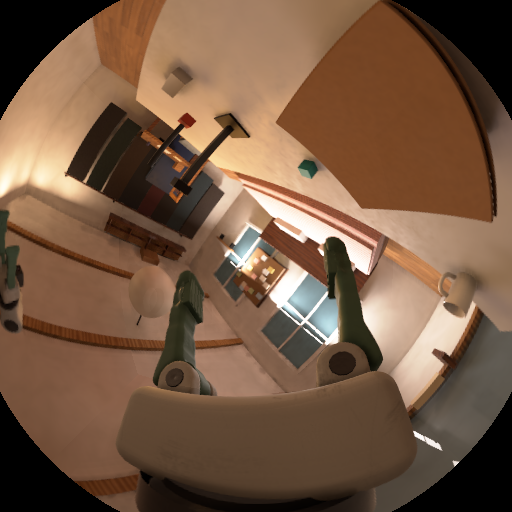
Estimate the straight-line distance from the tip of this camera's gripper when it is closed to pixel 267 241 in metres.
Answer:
2.965

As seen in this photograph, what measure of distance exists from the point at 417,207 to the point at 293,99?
0.412ft

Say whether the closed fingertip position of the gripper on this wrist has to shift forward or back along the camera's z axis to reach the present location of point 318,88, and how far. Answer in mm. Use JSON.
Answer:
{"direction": "back", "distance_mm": 69}

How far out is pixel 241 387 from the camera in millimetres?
2004

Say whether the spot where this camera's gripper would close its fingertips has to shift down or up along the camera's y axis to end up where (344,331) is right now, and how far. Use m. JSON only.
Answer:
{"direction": "down", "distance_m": 0.019}

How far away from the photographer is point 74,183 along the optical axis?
183.7cm

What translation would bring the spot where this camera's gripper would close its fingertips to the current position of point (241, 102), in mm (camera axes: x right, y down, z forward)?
(-32, -328, 127)

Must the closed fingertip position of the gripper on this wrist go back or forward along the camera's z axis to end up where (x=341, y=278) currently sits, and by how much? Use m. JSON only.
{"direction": "back", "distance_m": 0.050}

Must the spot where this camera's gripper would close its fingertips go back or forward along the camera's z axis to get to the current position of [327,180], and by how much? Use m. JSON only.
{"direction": "forward", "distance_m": 0.228}

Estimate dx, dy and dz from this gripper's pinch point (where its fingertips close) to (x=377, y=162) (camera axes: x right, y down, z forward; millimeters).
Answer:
(86, -78, -43)

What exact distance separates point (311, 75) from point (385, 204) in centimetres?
12.4

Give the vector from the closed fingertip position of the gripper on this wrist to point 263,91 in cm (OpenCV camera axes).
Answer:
(1.0, -29.1, 6.8)

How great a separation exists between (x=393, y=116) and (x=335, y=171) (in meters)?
0.093

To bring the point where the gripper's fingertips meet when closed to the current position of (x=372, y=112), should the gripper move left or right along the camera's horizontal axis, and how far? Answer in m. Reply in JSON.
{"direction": "right", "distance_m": 0.064}

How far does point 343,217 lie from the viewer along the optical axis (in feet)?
4.291

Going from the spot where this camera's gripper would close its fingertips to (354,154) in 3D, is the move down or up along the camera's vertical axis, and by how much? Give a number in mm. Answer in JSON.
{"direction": "up", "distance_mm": 89}

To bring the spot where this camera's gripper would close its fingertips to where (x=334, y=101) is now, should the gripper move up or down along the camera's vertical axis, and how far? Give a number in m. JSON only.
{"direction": "up", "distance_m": 0.106}

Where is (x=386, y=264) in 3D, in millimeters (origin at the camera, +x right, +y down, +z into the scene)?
(2064, 134, 2227)

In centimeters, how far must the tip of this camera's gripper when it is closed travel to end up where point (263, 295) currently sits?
308.1

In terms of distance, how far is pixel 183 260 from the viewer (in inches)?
181.86
